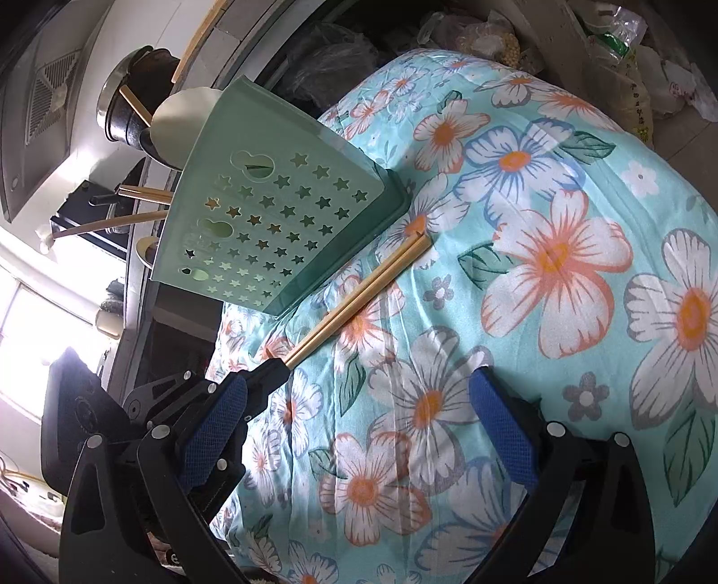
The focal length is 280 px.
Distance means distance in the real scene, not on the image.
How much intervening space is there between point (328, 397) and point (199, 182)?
15.9cm

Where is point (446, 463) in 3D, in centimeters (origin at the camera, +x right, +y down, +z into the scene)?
(3.8, 6.9, 9.4)

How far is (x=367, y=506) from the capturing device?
110mm

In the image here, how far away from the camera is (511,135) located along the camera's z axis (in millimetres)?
113

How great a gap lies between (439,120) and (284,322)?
21.4cm

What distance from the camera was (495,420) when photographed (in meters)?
0.08

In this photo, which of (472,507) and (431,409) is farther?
(431,409)

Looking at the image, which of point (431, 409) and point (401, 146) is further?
point (401, 146)

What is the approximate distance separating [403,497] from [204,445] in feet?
0.29

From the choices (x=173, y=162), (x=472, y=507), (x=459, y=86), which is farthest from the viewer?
(x=459, y=86)

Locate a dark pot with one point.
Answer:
(121, 112)

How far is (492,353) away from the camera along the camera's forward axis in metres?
0.10

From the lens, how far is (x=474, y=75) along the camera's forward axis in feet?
0.52

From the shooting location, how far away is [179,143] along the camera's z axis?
12.6 cm

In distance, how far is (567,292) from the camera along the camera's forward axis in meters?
0.08

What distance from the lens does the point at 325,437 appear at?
0.15 meters

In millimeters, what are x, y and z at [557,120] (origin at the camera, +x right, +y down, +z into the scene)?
(106, -93, 93)

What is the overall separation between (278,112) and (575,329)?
0.17m
